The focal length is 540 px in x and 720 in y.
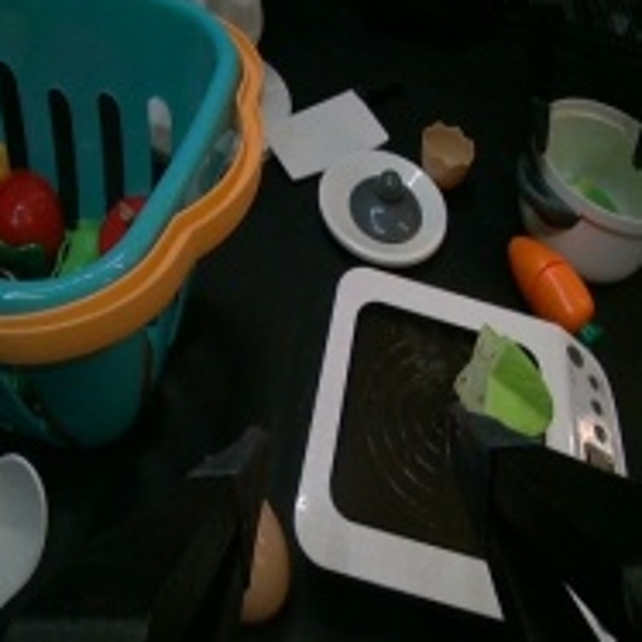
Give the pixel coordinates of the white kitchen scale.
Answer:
[386,499]

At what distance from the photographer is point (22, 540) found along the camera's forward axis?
27.5 cm

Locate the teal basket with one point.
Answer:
(115, 293)

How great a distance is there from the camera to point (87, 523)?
11.77 inches

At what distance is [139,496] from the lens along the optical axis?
310 millimetres

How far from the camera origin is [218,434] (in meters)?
0.335

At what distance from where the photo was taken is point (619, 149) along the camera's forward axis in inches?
18.27
